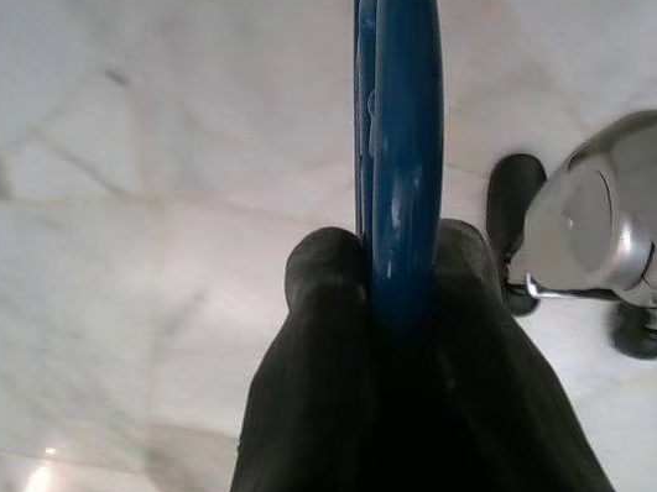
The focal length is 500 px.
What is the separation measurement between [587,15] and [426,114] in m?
0.616

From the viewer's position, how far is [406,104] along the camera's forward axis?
6.5 cm

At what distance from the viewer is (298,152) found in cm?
63.0

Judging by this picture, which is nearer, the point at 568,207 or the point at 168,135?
the point at 568,207

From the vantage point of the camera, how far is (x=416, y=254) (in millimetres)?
67

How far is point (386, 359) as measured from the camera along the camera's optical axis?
69 millimetres

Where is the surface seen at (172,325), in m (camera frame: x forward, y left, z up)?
(0.705, 0.218, -0.112)

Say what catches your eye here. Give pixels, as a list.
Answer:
- blue hanger [399,119]

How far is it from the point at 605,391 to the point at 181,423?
58.3 cm

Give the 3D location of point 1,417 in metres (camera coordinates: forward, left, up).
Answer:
(0.818, 0.526, -0.276)

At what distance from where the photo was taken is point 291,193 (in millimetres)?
642

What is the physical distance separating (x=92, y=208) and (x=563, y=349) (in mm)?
656

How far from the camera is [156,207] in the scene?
67.5 centimetres

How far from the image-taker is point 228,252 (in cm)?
67.1

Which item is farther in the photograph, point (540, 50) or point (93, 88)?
point (93, 88)

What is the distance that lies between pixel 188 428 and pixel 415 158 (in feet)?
2.469

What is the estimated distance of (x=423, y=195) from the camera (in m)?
0.065

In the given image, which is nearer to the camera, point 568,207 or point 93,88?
point 568,207
